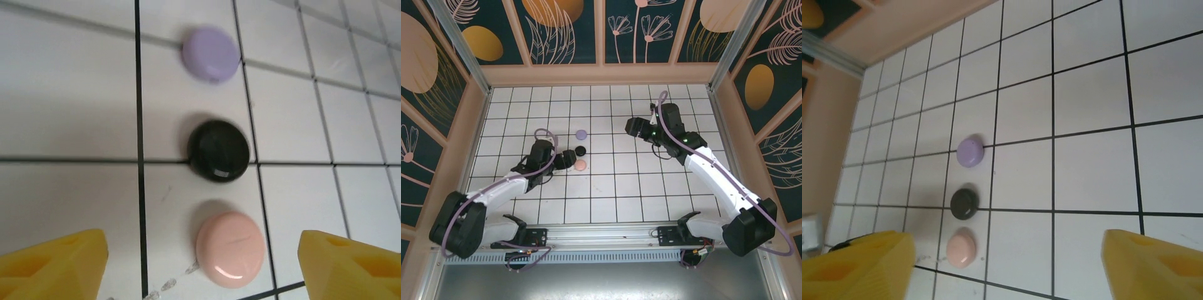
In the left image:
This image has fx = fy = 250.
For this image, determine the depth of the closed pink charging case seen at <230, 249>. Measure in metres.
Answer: About 0.162 m
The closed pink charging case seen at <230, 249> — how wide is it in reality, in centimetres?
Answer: About 4.9 cm
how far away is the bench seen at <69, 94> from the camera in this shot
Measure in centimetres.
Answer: About 15.9 cm
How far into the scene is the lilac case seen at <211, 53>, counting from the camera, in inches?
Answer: About 7.7 in
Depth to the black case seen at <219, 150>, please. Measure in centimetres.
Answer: About 17.7 cm
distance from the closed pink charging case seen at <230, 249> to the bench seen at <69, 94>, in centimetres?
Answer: About 14.5 cm
